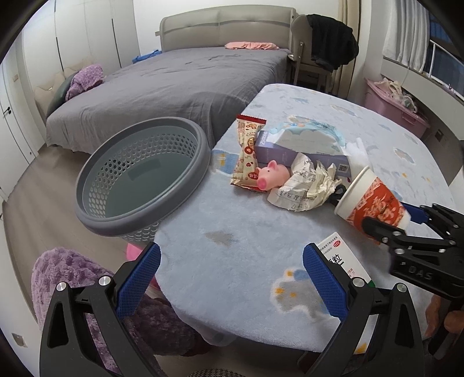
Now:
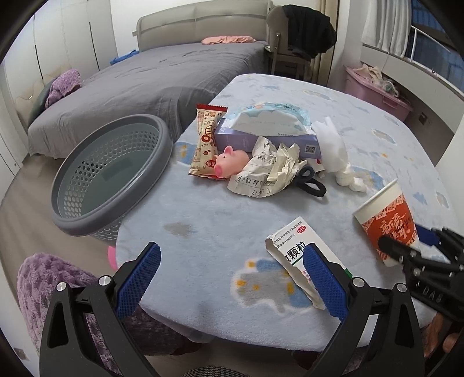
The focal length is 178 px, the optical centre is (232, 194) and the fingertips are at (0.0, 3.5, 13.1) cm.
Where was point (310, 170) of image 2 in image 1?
[343, 188]
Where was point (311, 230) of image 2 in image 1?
[345, 245]
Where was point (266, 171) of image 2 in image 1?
[306, 188]
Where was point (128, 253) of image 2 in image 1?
[167, 259]
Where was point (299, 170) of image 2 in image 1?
[335, 188]
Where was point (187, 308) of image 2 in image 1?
[227, 313]
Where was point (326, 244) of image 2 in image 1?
[356, 258]
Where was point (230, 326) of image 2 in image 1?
[267, 331]
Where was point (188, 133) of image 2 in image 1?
[225, 142]
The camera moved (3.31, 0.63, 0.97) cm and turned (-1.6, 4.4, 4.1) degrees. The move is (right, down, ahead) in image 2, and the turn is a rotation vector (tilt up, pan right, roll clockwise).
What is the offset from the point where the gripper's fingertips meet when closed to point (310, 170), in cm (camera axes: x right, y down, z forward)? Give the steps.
Match in image 1: (343, 188)
Lens distortion: too large to triangulate
Estimated depth ≈ 19.9 cm
Right of the camera ≈ 9.4 cm
Down from the camera ≈ -2.8 cm
From the fingertips = (right, down, depth) − fingertips = (9.4, -2.8, 19.9) − (0.0, 3.5, 13.1) = (9.4, -6.3, 6.8) cm
Between the fingers? no
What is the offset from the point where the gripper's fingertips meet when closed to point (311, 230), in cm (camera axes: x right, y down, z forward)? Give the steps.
Match in image 1: (345, 245)
Lens distortion: too large to triangulate
Estimated depth ≈ 14.7 cm
Right of the camera ≈ 7.1 cm
Down from the camera ≈ 3.3 cm
From the fingertips = (right, down, depth) − fingertips = (7.1, 3.3, 14.7) − (0.0, 3.5, 13.1) = (7.1, -0.2, 1.6) cm
Between the fingers? no
